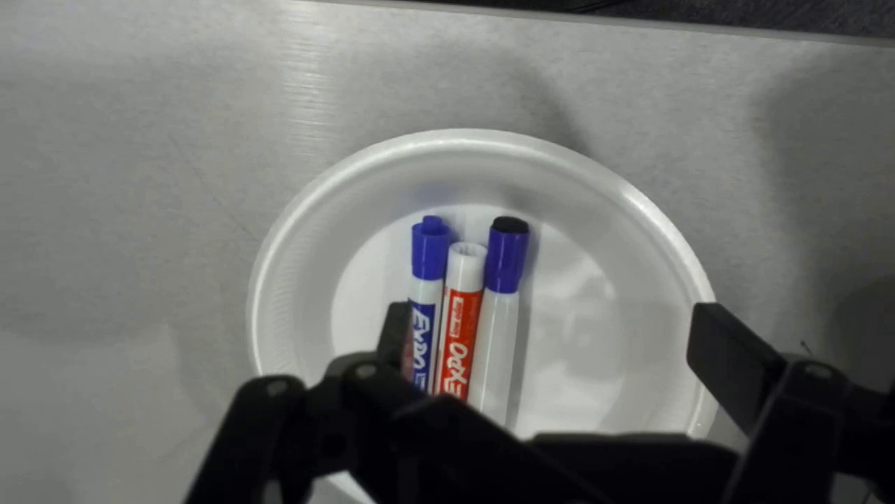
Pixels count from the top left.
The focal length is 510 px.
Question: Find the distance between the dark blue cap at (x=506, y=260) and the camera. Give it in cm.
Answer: It's roughly 23 cm from the lens.

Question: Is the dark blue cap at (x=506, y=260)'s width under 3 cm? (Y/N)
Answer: Y

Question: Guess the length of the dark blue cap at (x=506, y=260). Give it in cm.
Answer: I'd say 3 cm.

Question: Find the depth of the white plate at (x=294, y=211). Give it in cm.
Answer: About 23 cm from the camera.

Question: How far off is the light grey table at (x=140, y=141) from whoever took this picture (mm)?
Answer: Estimated at 255 mm.

